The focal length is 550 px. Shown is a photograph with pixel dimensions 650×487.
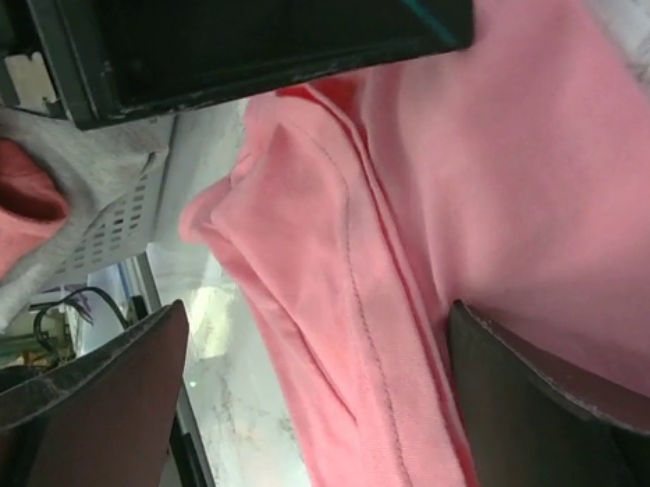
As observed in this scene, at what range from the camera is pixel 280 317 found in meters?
0.23

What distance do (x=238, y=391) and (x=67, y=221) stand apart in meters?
0.14

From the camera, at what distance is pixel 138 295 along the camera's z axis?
1.679 feet

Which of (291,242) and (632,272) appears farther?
(291,242)

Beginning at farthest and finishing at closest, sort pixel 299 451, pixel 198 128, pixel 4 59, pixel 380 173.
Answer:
1. pixel 198 128
2. pixel 299 451
3. pixel 380 173
4. pixel 4 59

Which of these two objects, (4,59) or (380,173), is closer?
(4,59)

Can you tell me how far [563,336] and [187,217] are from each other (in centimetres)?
18.2

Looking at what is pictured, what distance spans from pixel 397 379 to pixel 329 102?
88 millimetres

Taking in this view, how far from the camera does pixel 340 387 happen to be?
19.6 centimetres

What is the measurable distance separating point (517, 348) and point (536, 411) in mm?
21

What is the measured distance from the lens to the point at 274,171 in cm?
20.3

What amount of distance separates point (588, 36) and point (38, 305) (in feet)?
2.61

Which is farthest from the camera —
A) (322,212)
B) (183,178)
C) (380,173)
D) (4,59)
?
(183,178)

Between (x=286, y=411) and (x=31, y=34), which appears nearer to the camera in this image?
(x=31, y=34)

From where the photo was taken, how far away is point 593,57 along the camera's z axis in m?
0.12

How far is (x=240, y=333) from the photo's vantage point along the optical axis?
0.32m

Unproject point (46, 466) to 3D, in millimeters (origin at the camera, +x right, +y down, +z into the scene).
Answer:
(-38, 31, 74)

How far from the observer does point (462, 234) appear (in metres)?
0.14

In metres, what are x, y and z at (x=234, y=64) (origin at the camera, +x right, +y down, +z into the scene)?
(-0.019, -0.037, 0.111)

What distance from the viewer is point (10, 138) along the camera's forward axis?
0.884 ft

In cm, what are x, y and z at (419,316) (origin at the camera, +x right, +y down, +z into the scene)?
(2.6, 2.0, 14.8)

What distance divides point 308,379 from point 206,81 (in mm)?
146

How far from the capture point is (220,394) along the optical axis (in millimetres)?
356
